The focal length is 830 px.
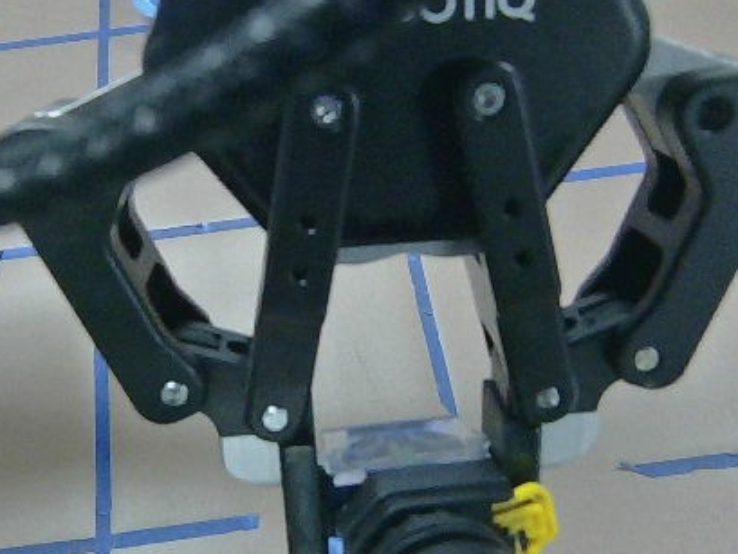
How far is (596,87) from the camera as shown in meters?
0.140

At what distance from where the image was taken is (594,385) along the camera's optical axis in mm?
162

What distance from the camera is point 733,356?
23.27 inches

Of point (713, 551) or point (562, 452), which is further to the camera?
point (713, 551)

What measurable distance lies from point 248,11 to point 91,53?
2.310 ft

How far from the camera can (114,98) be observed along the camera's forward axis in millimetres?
119

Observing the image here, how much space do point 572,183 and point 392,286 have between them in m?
0.171

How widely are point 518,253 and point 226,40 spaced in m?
0.062

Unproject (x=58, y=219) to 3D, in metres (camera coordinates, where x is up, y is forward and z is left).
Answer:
(0.010, 0.136, 0.052)

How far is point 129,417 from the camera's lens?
0.571 metres

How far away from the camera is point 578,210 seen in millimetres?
659

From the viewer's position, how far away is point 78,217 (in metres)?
0.137

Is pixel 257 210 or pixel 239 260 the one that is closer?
pixel 257 210

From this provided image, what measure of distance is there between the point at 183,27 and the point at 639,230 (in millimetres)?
93

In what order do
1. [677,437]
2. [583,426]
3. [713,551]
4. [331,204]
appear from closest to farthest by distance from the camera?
[331,204]
[583,426]
[713,551]
[677,437]

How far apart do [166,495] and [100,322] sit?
1.398 ft

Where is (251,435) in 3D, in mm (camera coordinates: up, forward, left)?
(-31, 159, 23)

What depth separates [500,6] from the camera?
132 millimetres

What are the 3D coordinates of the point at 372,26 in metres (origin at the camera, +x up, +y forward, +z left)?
(0.034, 0.113, 0.000)

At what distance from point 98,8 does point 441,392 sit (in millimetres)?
510

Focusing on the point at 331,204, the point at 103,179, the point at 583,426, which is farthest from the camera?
the point at 583,426

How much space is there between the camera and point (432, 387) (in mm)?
582
